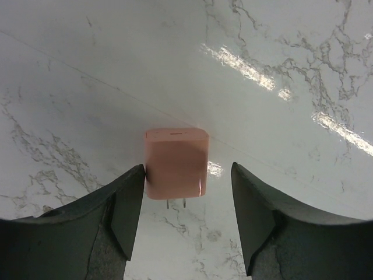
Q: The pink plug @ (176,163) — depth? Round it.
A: about 15 cm
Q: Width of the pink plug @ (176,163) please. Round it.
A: about 4 cm
